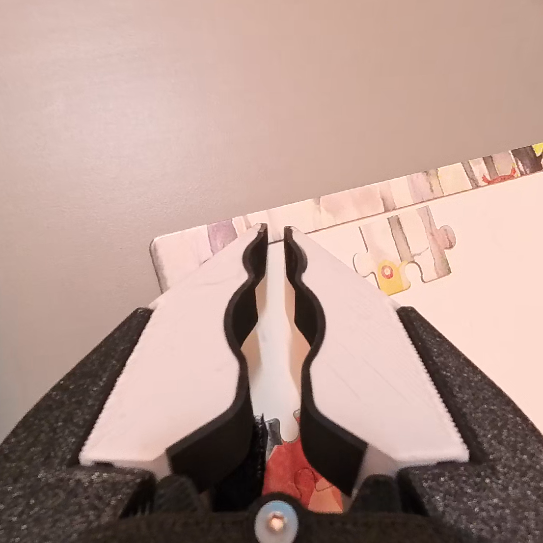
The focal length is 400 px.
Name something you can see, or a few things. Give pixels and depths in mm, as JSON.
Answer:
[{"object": "puzzle board", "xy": [525, 333], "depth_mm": 173}]

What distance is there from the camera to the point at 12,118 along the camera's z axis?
145 mm

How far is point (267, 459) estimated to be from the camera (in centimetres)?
14.9

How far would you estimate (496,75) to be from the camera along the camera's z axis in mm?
184

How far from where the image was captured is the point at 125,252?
5.82 inches

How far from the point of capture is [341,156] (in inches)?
6.54

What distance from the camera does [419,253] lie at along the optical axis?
168 millimetres

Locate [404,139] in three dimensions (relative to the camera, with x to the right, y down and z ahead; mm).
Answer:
(59, -58, 172)

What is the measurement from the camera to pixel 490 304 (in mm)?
171

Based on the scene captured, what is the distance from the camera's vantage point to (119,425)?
6.9 centimetres

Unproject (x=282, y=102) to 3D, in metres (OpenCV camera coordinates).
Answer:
(0.005, -0.070, 0.164)
